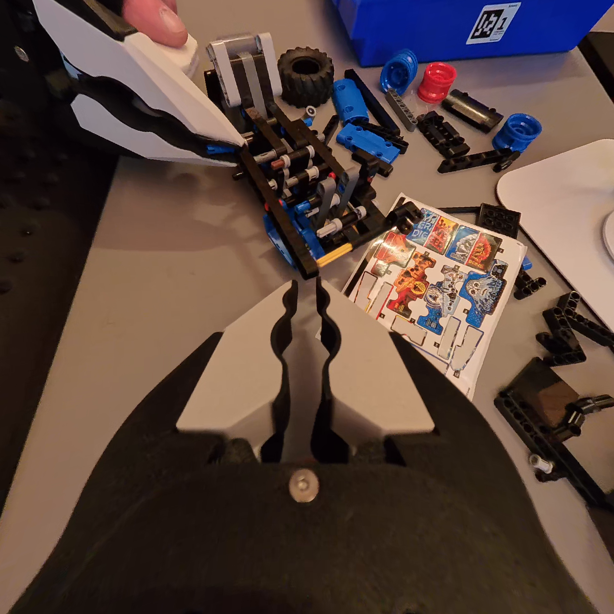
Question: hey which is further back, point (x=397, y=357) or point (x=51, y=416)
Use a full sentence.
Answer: Of point (x=397, y=357) and point (x=51, y=416), the more remote from the camera is point (x=51, y=416).

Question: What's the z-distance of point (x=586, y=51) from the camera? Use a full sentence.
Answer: Point (x=586, y=51) sits 32.0 centimetres from the camera.

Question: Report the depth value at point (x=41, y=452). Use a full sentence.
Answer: Point (x=41, y=452) has a depth from the camera of 14.8 centimetres.

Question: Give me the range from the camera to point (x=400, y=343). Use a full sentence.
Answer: The z-distance from the camera to point (x=400, y=343) is 9.0 centimetres.

